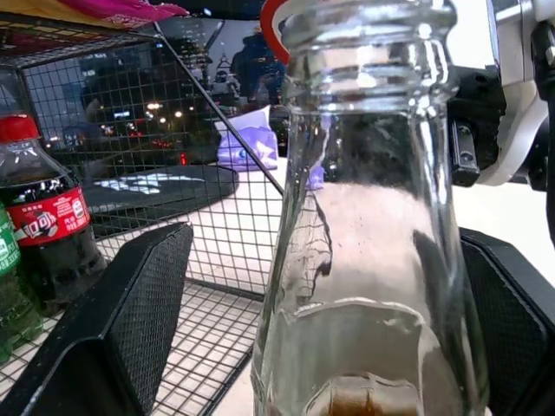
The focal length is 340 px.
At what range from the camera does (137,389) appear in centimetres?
6.2

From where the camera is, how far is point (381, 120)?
7.0 centimetres

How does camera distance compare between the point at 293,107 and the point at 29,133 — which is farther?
the point at 29,133

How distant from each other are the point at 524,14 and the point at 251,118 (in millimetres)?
589

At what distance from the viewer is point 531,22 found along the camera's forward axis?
125 mm

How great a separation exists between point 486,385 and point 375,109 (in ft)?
0.198

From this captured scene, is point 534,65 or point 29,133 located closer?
point 534,65

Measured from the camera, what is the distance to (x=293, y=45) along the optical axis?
0.073 m

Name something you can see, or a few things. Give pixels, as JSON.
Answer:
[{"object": "bottle", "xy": [372, 261]}]

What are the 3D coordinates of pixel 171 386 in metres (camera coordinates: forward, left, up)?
(0.193, 0.060, -0.102)

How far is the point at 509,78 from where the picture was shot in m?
0.137

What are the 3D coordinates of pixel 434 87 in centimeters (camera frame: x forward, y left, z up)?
(6.8, -3.1, 2.4)

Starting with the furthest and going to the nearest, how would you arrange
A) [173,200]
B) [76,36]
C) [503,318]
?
[173,200], [76,36], [503,318]

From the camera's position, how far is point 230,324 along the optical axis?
0.794 ft

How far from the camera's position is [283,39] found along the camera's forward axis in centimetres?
7.5

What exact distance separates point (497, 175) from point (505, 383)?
0.413ft

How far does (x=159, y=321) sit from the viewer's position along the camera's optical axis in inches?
2.86
